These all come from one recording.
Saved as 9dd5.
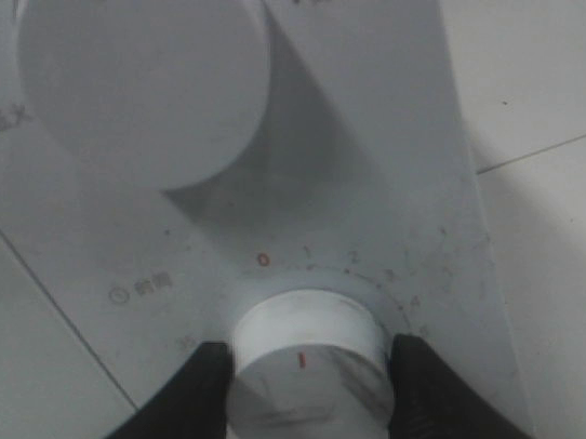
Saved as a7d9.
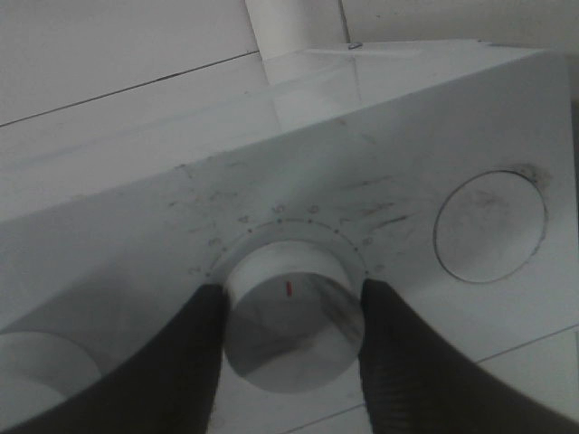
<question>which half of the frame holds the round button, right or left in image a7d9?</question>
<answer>right</answer>
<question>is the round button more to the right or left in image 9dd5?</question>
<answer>left</answer>
